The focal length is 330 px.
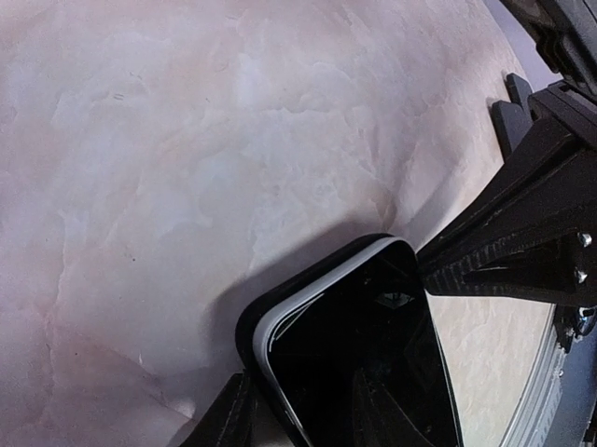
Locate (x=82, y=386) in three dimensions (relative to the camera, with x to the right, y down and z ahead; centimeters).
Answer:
(-6.1, 4.6, 7.1)

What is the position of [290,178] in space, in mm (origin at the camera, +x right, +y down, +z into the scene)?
(-3, -16, 117)

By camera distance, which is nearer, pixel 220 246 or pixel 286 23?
pixel 220 246

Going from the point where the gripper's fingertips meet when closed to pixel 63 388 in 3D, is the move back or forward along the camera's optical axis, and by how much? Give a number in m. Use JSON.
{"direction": "back", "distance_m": 0.026}

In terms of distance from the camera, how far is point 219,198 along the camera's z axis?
10.2 centimetres

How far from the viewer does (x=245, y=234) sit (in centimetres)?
10.5

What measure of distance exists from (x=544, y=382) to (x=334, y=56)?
341mm

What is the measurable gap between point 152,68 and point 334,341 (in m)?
0.107

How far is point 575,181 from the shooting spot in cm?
7.3

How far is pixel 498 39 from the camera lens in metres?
0.296

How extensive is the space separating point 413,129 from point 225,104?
0.101m

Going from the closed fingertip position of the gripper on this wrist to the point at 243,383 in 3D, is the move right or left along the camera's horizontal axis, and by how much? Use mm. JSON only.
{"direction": "left", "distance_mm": 17}

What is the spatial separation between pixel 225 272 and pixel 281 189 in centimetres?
3.5

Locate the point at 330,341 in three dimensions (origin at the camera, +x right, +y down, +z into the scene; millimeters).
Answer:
(10, 36, 98)

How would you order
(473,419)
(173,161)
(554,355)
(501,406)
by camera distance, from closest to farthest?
(173,161) → (473,419) → (501,406) → (554,355)

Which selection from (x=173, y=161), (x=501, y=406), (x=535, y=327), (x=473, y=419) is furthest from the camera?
(x=535, y=327)

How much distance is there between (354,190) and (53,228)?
0.109m

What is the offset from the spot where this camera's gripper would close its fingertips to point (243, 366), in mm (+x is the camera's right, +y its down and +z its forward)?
(-19, -6, 3)

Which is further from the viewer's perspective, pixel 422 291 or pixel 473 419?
pixel 473 419

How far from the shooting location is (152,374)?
0.271ft

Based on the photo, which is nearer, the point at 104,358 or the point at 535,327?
the point at 104,358

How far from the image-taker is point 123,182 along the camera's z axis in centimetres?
8.7

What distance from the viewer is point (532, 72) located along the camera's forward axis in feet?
1.207

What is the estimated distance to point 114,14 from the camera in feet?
0.289

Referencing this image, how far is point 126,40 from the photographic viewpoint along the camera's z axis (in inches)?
3.56

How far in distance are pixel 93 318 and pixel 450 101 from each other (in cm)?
22.0

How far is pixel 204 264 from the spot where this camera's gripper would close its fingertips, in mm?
49
